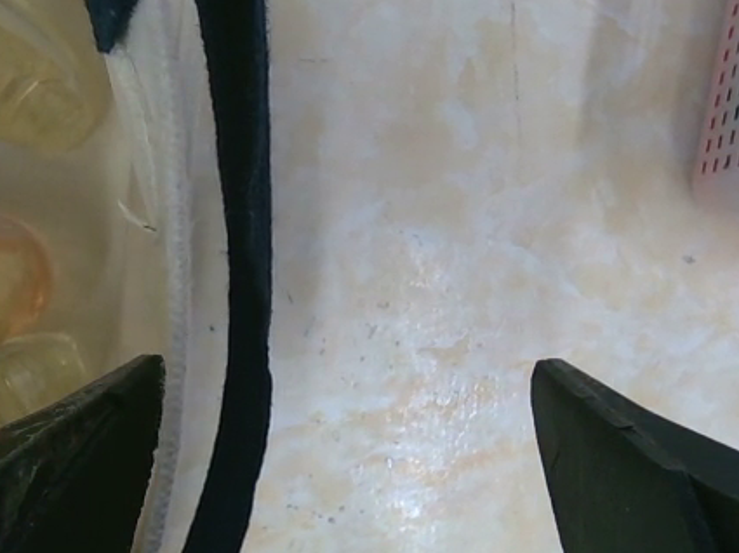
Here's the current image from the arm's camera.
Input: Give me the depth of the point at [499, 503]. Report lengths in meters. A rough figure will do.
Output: About 0.34 meters
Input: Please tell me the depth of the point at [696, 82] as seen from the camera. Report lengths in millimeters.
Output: About 334 millimeters
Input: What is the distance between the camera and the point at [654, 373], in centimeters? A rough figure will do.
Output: About 35 centimeters
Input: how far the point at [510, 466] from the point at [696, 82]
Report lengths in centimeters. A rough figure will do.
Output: About 21 centimeters
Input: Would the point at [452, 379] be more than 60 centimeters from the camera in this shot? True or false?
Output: False
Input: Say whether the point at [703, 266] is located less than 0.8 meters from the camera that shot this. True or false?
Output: True
